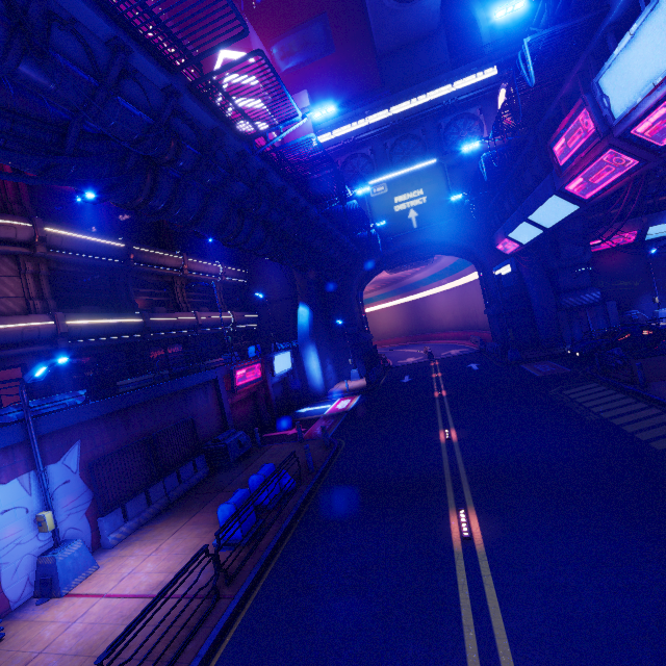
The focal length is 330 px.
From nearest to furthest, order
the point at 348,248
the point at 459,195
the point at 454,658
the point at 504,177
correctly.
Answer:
the point at 454,658 < the point at 504,177 < the point at 459,195 < the point at 348,248

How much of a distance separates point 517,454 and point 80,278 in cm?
2299

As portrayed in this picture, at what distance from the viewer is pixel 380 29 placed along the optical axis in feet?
121

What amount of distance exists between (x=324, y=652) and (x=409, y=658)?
1486mm

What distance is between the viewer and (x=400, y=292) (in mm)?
61625

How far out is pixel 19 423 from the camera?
9461 millimetres

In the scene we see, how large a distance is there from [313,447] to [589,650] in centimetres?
1197

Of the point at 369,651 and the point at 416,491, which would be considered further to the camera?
the point at 416,491

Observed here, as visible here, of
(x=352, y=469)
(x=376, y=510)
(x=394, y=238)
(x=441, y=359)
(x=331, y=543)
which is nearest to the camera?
(x=331, y=543)

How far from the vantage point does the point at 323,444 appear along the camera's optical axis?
16.0m

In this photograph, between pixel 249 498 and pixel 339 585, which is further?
pixel 249 498

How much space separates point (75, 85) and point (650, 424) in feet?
59.4

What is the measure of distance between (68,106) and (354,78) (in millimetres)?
43969

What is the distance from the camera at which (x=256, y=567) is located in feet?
26.8

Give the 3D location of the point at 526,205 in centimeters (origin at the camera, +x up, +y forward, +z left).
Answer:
(761, 1988, -1152)

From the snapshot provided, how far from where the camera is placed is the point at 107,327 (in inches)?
722

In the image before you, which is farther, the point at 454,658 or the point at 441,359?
the point at 441,359

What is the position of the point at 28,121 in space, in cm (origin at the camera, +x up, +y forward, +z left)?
(426, 669, 612)

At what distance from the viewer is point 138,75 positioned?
7.91 meters

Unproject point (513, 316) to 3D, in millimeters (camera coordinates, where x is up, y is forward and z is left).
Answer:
(1443, 29781, -16147)

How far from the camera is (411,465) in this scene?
480 inches

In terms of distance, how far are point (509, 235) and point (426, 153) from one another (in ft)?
46.3

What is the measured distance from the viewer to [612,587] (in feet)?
19.1
